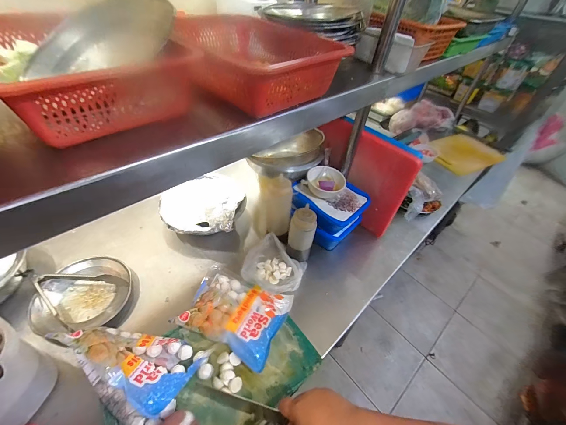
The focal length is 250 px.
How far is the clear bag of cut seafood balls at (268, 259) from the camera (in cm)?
70.2
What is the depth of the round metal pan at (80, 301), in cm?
61.1
